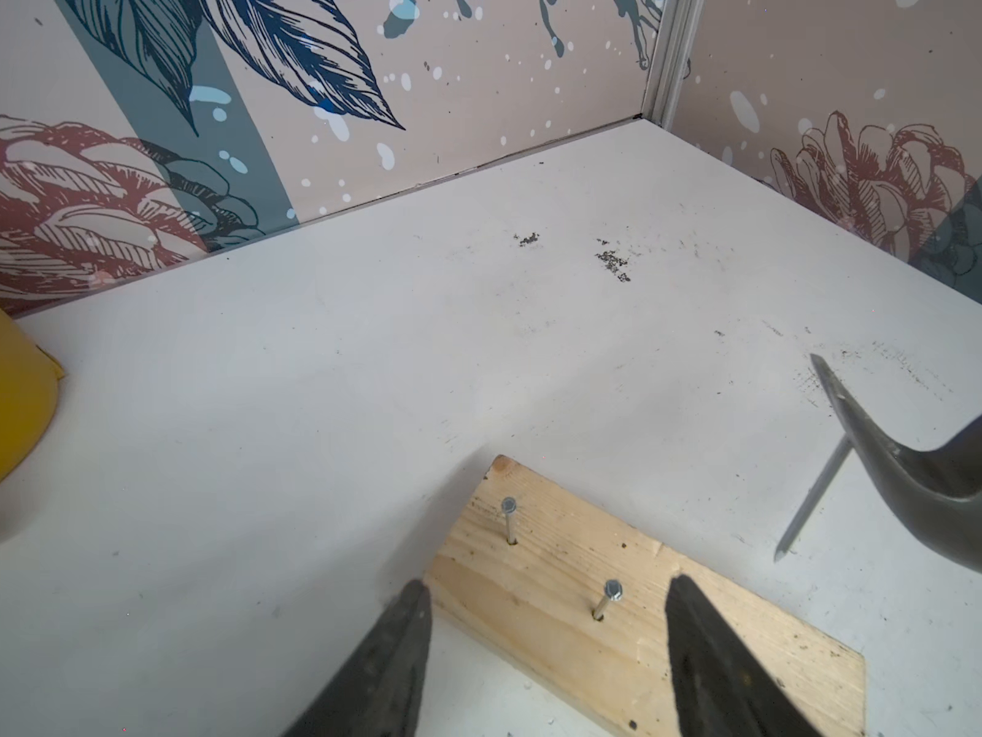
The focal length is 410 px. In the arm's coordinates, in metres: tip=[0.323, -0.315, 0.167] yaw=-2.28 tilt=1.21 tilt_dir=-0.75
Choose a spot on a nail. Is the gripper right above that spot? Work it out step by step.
Nail: at (614, 589)
Going straight down, the gripper lands at: (524, 675)
Error right in the picture ≈ 0.032 m
Error up in the picture ≈ 0.020 m
Picture right, in the arm's axes = (cos(yaw), sin(yaw)) = (cos(-2.28), sin(-2.28)) = (-0.651, -0.759)
Picture up, in the arm's axes = (-sin(yaw), cos(yaw)) = (0.759, -0.651)
Move = error right * picture right + error up * picture up = 0.032 * (-0.651, -0.759) + 0.020 * (0.759, -0.651) = (-0.006, -0.037) m
Target = tip + move = (0.323, -0.315) + (-0.006, -0.037) = (0.317, -0.352) m
Distance to move = sqrt((-0.006)^2 + (-0.037)^2) = 0.037 m
Lined up (within 0.02 m)? 0.037 >= 0.02, so no
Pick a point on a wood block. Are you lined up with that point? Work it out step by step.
Wood block: at (520, 594)
Going straight down, the gripper lands at: (524, 675)
Error right in the picture ≈ -0.003 m
Error up in the picture ≈ 0.029 m
Picture right, in the arm's axes = (cos(yaw), sin(yaw)) = (cos(-2.28), sin(-2.28)) = (-0.651, -0.759)
Picture up, in the arm's axes = (-sin(yaw), cos(yaw)) = (0.759, -0.651)
Move = error right * picture right + error up * picture up = -0.003 * (-0.651, -0.759) + 0.029 * (0.759, -0.651) = (0.024, -0.017) m
Target = tip + move = (0.323, -0.315) + (0.024, -0.017) = (0.347, -0.332) m
Distance to move = sqrt(0.024^2 + (-0.017)^2) = 0.029 m
Lined up (within 0.02 m)? 0.029 >= 0.02, so no
